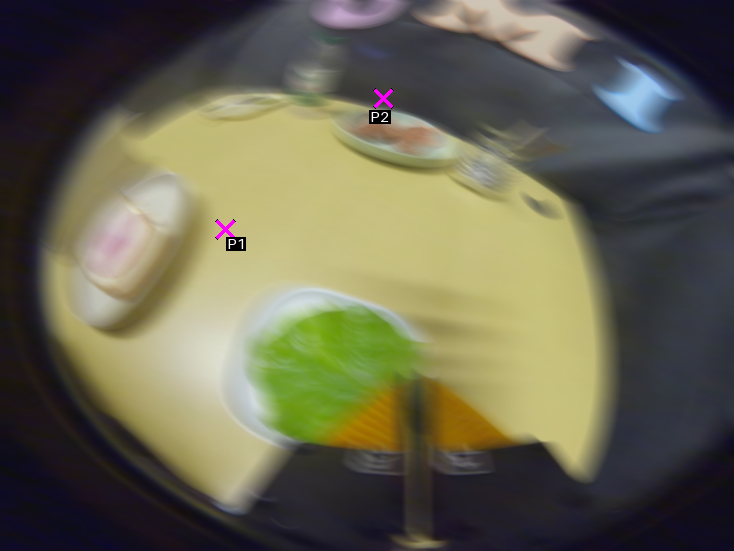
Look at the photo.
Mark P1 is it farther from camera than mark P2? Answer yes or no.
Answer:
No
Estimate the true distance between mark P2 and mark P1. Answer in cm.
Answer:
Approx. 55.7cm
